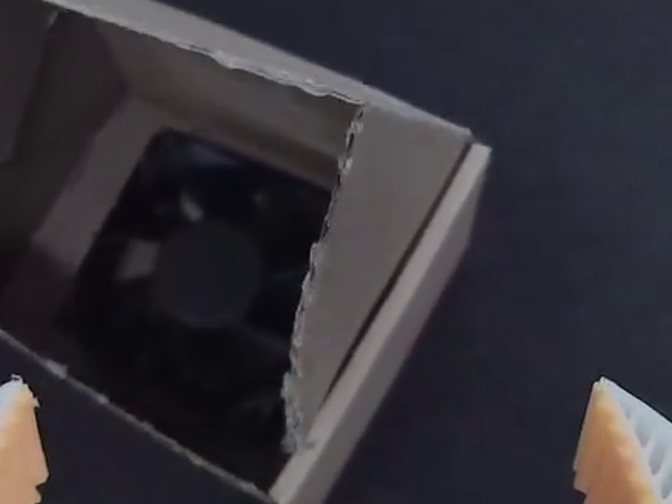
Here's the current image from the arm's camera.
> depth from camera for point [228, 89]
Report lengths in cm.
34.9 cm.
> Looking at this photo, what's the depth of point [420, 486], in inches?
12.3 in.
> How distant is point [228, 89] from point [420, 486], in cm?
17.9 cm.
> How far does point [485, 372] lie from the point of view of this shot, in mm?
325 mm.
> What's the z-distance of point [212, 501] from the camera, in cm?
31.4 cm.
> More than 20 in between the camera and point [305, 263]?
No.
